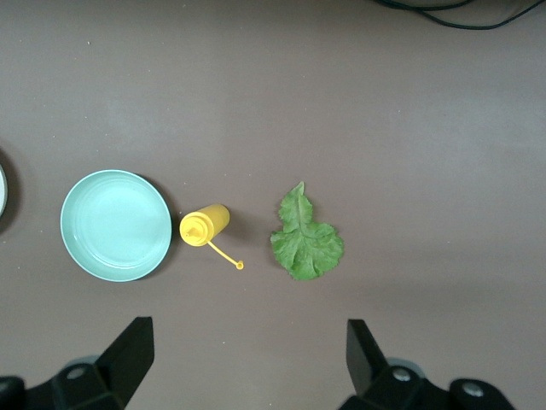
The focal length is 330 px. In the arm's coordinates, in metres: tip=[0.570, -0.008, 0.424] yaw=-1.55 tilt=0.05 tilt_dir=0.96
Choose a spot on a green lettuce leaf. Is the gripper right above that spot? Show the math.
Green lettuce leaf: pixel (305, 240)
Going straight down, the gripper lands at: (277, 219)
Offset right in the picture ≈ 0.049 m
Offset up in the picture ≈ -0.035 m
Picture right, in the arm's axes = (cos(yaw), sin(yaw)) = (cos(-1.55), sin(-1.55)) = (0.021, -1.000)
Picture up, in the arm's axes = (-sin(yaw), cos(yaw)) = (1.000, 0.021)
Move = offset right * picture right + offset up * picture up = 0.049 * (0.021, -1.000) + (-0.035) * (1.000, 0.021) = (-0.034, -0.050) m
Goal = tip + move = (0.570, -0.008) + (-0.034, -0.050) = (0.536, -0.058) m
Distance to move = sqrt((-0.034)^2 + (-0.050)^2) = 0.060 m
Lined up (within 0.02 m)? 0.060 >= 0.02, so no
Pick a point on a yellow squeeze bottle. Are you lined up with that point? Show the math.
Yellow squeeze bottle: pixel (206, 226)
Going straight down, the gripper lands at: (277, 219)
Offset right in the picture ≈ -0.091 m
Offset up in the picture ≈ 0.010 m (measured in the arm's xy plane; from this camera angle, the point appears below the landing spot)
Picture right, in the arm's axes = (cos(yaw), sin(yaw)) = (cos(-1.55), sin(-1.55)) = (0.021, -1.000)
Picture up, in the arm's axes = (-sin(yaw), cos(yaw)) = (1.000, 0.021)
Move = offset right * picture right + offset up * picture up = -0.091 * (0.021, -1.000) + 0.010 * (1.000, 0.021) = (0.008, 0.091) m
Goal = tip + move = (0.570, -0.008) + (0.008, 0.091) = (0.578, 0.083) m
Distance to move = sqrt(0.008^2 + 0.091^2) = 0.091 m
Lined up (within 0.02 m)? 0.091 >= 0.02, so no
